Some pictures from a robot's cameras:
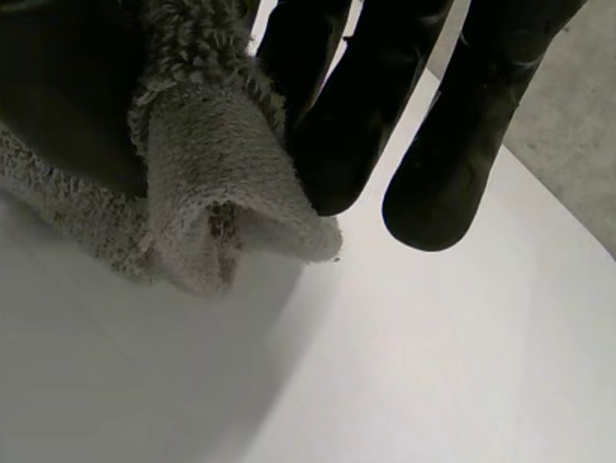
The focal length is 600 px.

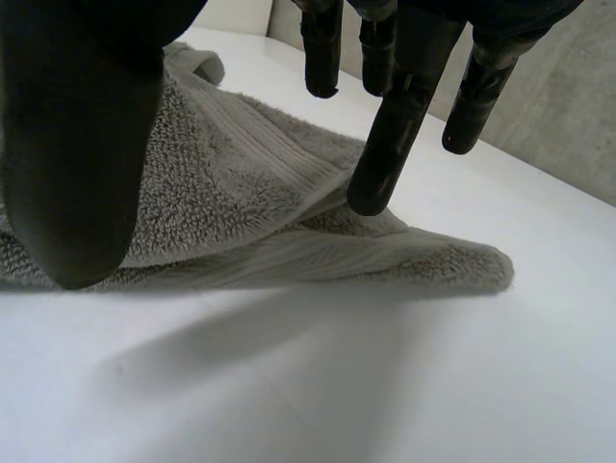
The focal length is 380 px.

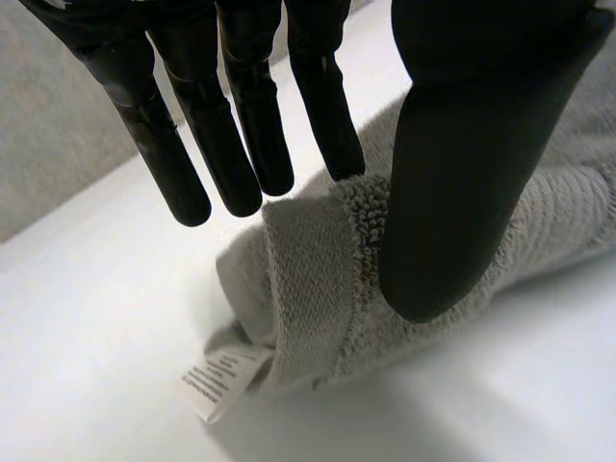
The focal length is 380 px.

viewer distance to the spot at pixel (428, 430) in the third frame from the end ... 23 centimetres
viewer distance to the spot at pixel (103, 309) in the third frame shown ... 32 centimetres
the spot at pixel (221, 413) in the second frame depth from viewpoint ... 13 centimetres
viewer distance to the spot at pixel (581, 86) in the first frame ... 60 centimetres
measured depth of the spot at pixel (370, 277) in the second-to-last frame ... 22 centimetres
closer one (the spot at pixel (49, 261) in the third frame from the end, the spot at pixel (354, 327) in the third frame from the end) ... the spot at pixel (49, 261) in the third frame from the end
